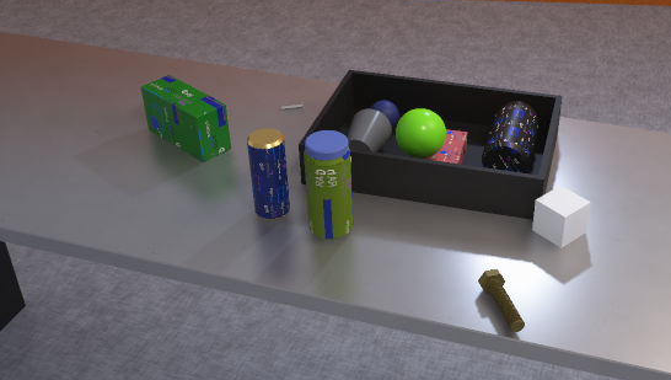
Is the cube at x=561, y=215 nearer to the camera than the box at x=187, y=117, or the other way round?

the cube

Please tell me the depth of the point at x=456, y=91 as seen from the camera. (in cm)

148 centimetres

what is distance of the bolt at x=502, y=298 to the camera
(in cm)

111 centimetres

Estimate depth: the jar at x=328, y=183. (in cm)

120 centimetres

Estimate depth: the point at x=312, y=169. (in cm)

120 centimetres

